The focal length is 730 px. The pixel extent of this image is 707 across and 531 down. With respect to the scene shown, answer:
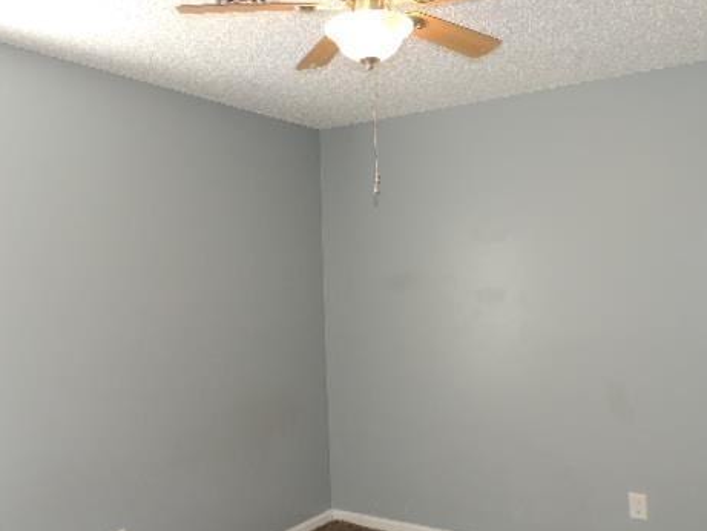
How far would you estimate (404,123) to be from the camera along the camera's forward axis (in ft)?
13.4

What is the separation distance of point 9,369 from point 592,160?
8.91ft

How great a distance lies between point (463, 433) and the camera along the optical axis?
387 centimetres

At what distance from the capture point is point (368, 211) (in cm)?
418

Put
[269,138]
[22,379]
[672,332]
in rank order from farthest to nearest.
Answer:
[269,138], [672,332], [22,379]

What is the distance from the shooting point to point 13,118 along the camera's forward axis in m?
2.68

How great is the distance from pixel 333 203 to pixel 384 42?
2.54m

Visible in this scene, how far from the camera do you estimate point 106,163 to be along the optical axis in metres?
3.04

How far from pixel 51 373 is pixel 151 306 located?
567 mm

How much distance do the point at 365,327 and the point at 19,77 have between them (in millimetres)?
2266

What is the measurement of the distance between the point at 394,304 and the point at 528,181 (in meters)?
1.00

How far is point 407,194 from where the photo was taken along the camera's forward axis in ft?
13.3

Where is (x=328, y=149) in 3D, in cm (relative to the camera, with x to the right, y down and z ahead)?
(-15, -69, 434)

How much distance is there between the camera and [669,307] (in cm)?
333

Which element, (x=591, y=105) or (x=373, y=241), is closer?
(x=591, y=105)

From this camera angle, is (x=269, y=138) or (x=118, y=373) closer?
(x=118, y=373)

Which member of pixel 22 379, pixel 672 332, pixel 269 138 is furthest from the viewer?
pixel 269 138

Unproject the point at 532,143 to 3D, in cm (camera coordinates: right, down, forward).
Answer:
(90, -61, 367)

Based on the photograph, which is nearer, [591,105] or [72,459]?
[72,459]

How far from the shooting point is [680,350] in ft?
10.8

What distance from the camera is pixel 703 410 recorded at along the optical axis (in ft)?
10.7

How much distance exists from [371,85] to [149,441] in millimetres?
1908

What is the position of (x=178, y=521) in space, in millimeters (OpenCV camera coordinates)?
(-798, 1164, 3289)
